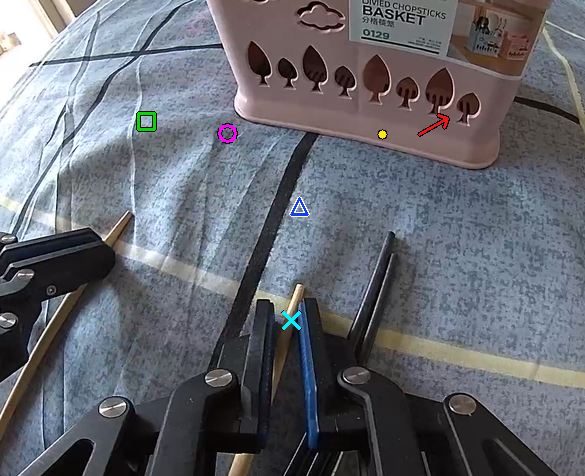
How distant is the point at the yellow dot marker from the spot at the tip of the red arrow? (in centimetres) 3.4
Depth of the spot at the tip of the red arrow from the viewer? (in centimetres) 13.3
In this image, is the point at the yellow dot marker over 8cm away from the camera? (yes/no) yes
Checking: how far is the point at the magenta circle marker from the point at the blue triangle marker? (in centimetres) 5.9
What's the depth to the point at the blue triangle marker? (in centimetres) 14.5
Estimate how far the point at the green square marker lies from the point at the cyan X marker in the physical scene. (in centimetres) 14.2
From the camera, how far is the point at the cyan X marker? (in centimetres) 12.3
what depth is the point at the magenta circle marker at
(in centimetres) 16.8
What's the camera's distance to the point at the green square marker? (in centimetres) 18.0
